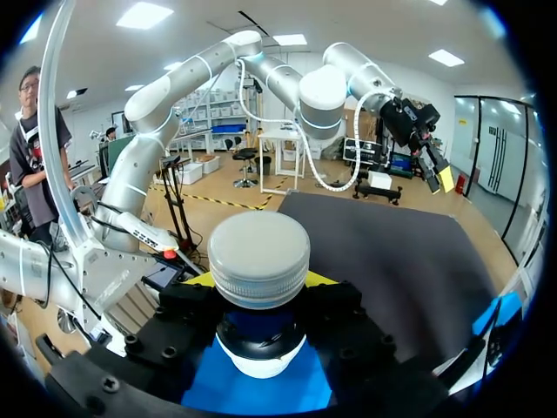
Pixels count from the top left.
Under 2 ft from the camera, the spot at 112,209?
Answer: yes
Has the spot at 380,141 got more than 3 ft of space between it and the camera?
Answer: yes
Okay, the spot at 182,200 versus the spot at 277,138: which one's closer to the camera?
Answer: spot at 182,200
Are the camera and the spot at 308,110 separated by more than 0.7 ft?
Answer: yes
Q: distance between the spot at 182,200 and the spot at 308,110 in feet? Just the number.
Answer: 3.7
